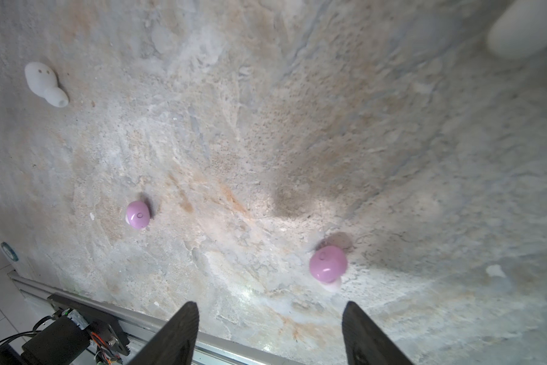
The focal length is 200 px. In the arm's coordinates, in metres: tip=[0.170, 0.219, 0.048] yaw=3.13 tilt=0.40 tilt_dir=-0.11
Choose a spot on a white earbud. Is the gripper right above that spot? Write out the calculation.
White earbud: pixel (45, 84)
Going straight down, the gripper lands at: (293, 255)
Error right in the image ≈ -0.181 m
Error up in the image ≈ 0.091 m
Image right, in the arm's axes = (cos(yaw), sin(yaw)) = (cos(3.13), sin(3.13)) = (-1.000, 0.012)
Image up, in the arm's axes = (-sin(yaw), cos(yaw)) = (-0.012, -1.000)
Move = error right · image right + error up · image up = -0.181 · (-1.000, 0.012) + 0.091 · (-0.012, -1.000) = (0.180, -0.093) m
New position = tip + move = (0.170, 0.219) + (0.180, -0.093) = (0.350, 0.126) m
Distance to move = √(0.180² + (-0.093)²) = 0.203 m
Lined up (within 0.02 m)? 0.203 ≥ 0.02, so no
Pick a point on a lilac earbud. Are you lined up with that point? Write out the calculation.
Lilac earbud: pixel (328, 263)
Going straight down, the gripper lands at: (293, 255)
Error right in the image ≈ 0.021 m
Error up in the image ≈ 0.010 m (measured parallel to the ground, though from here the point appears below the landing spot)
Image right, in the arm's axes = (cos(yaw), sin(yaw)) = (cos(3.13), sin(3.13)) = (-1.000, 0.012)
Image up, in the arm's axes = (-sin(yaw), cos(yaw)) = (-0.012, -1.000)
Move = error right · image right + error up · image up = 0.021 · (-1.000, 0.012) + 0.010 · (-0.012, -1.000) = (-0.021, -0.010) m
New position = tip + move = (0.170, 0.219) + (-0.021, -0.010) = (0.149, 0.209) m
Distance to move = √((-0.021)² + (-0.010)²) = 0.023 m
Lined up (within 0.02 m)? 0.023 ≥ 0.02, so no
